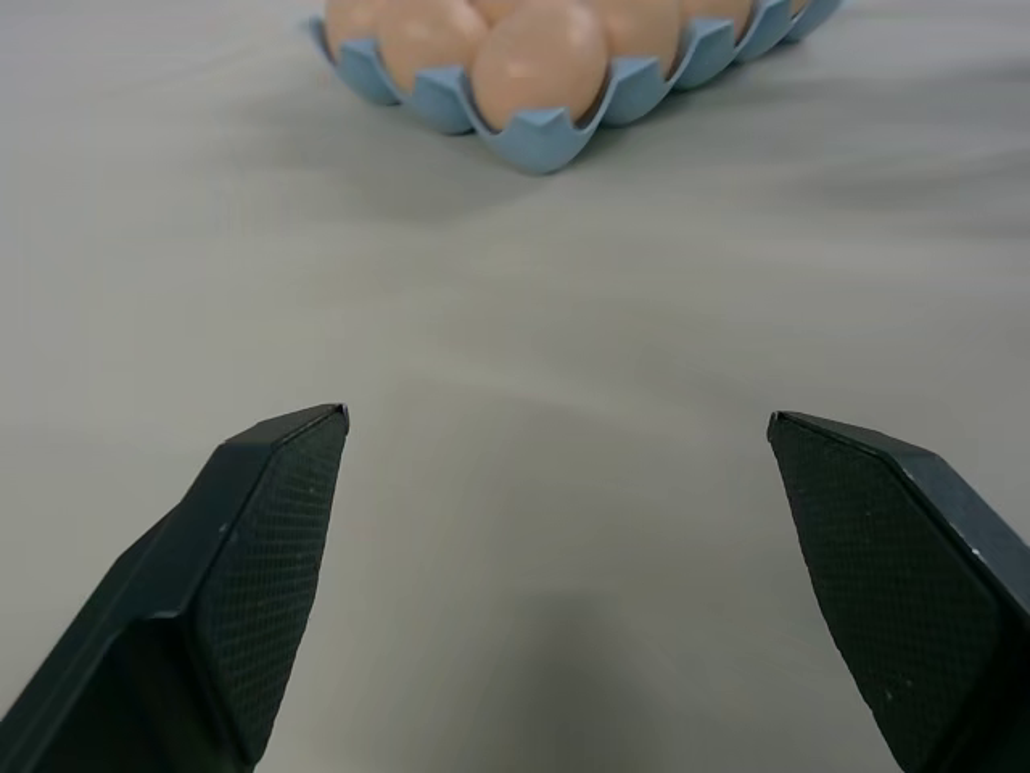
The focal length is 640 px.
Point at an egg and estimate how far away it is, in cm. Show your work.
Location: (424, 33)
Edges: (379, 45), (478, 45)
Size in the image = 478 - 379 = 99 px
True size: about 3.5 cm
Depth = focal length * true size / size in the image = 640 * 3.5 / 99 = 22.6 cm
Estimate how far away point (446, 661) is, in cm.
10.9
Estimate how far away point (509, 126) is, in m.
0.21
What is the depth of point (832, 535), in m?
0.08
